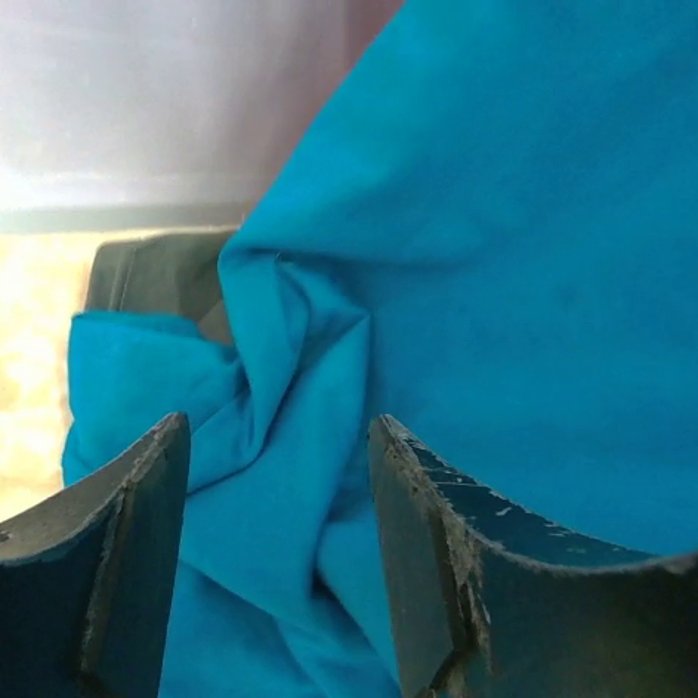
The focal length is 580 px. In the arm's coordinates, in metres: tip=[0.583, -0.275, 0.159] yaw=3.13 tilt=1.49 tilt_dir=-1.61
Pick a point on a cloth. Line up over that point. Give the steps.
Cloth: pixel (491, 255)
Going straight down, the gripper lands at: (200, 523)
Error right in the image ≈ 0.082 m
Error up in the image ≈ 0.087 m
Image right, in the arm's axes = (cos(yaw), sin(yaw)) = (cos(3.13), sin(3.13)) = (-1.000, 0.012)
Image up, in the arm's axes = (-sin(yaw), cos(yaw)) = (-0.012, -1.000)
Move = error right × image right + error up × image up = 0.082 × (-1.000, 0.012) + 0.087 × (-0.012, -1.000) = (-0.083, -0.086) m
Target = tip + move = (0.583, -0.275) + (-0.083, -0.086) = (0.500, -0.361) m
Length of the move = √((-0.083)² + (-0.086)²) = 0.120 m
Lined up before the move (within 0.02 m)? 0.120 ≥ 0.02, so no
